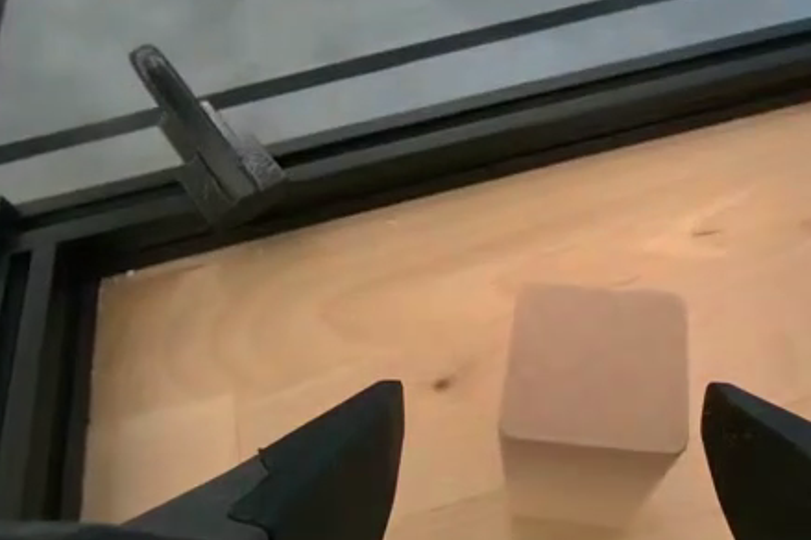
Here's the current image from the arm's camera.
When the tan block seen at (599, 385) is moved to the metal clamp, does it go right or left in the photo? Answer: left
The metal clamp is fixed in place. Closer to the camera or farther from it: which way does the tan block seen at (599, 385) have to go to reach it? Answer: farther
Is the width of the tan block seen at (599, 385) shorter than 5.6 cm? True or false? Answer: True
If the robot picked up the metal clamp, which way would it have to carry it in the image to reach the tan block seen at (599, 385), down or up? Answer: down
